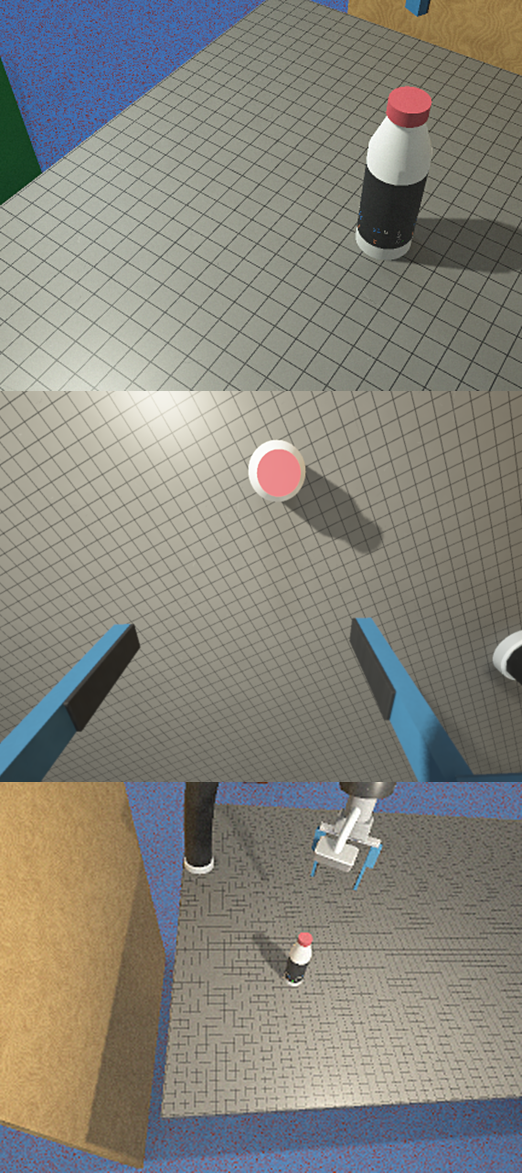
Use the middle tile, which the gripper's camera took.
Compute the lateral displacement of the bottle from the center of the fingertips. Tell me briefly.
1.5 cm to the right, roughly.
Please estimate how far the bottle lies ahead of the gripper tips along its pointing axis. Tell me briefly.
11.7 cm or so.
